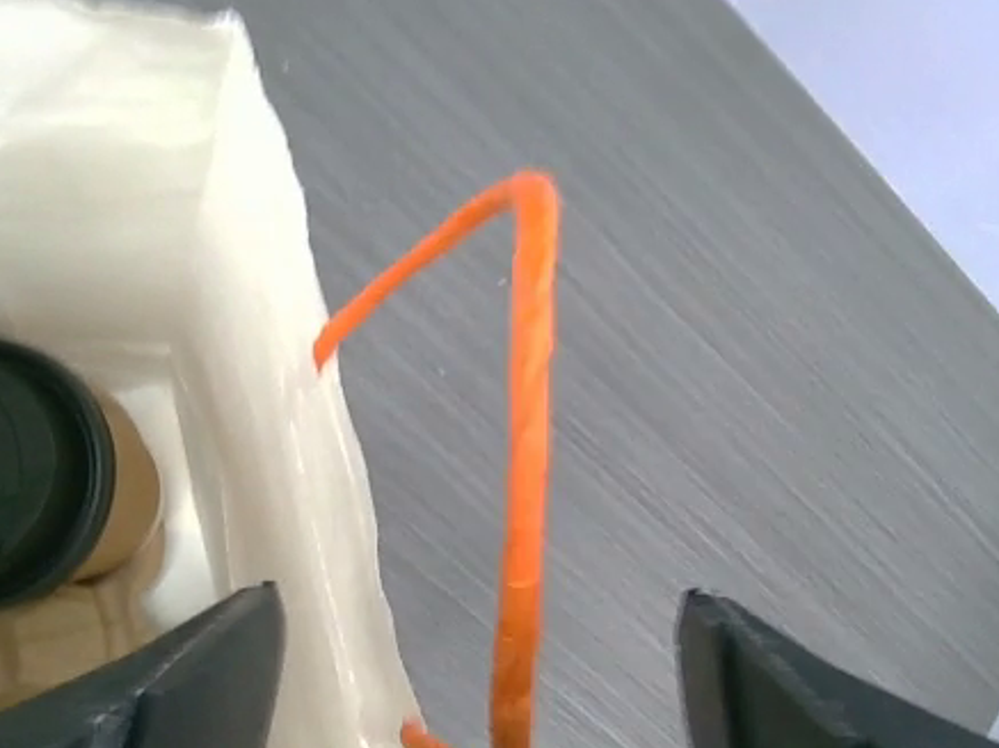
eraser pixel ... Eraser not visible
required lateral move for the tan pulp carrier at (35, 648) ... Left
